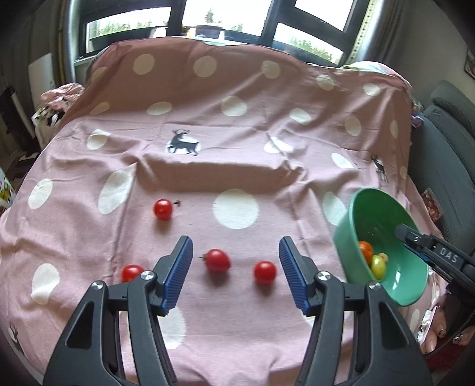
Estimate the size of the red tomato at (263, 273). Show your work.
Actual size ~ 2.5 cm
Endpoints: (253, 273), (276, 273)
Size in pixels = 276 - 253 = 23 px
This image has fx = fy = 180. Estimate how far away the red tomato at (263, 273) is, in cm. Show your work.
Depth = focal length * actual size / size in pixels = 180 * 2.5 / 23 = 19.6 cm
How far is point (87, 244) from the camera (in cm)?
16.4
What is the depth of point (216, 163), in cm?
27.0
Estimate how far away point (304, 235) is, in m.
0.233
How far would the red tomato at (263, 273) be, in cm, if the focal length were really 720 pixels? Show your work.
Depth = focal length * actual size / size in pixels = 720 * 2.5 / 23 = 78.3 cm
